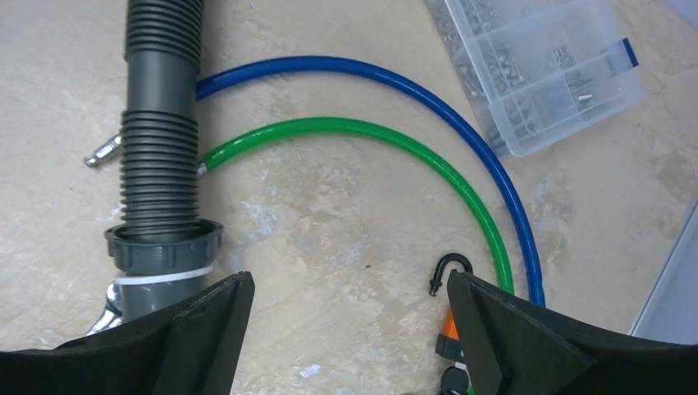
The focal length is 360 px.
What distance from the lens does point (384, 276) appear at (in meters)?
0.296

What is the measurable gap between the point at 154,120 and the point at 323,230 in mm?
141

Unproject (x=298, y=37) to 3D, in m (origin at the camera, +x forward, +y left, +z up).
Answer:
(0.292, 0.046, 0.135)

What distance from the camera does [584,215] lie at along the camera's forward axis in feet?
1.110

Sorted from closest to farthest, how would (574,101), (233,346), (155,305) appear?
(233,346)
(155,305)
(574,101)

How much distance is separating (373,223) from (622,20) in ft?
1.089

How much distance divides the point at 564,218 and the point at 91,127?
15.84 inches

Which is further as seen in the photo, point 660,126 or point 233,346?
point 660,126

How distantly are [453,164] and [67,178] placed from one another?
0.984ft

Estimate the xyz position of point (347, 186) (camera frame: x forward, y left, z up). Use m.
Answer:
(0.294, 0.006, 0.012)

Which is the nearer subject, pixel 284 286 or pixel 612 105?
pixel 284 286

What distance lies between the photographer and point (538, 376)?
79 millimetres

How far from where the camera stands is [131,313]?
0.215 metres

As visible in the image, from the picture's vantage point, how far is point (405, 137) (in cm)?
29.8

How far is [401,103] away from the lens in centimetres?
30.7

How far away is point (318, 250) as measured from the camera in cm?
28.7

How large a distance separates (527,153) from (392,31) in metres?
0.153

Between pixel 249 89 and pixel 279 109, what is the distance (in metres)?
0.027

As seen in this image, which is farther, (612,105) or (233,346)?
(612,105)

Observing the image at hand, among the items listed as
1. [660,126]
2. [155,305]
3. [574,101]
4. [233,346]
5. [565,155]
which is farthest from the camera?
[660,126]

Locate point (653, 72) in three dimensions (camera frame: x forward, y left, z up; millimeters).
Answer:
(363, -307, 132)

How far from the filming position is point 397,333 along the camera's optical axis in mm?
296

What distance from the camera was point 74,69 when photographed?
258 millimetres
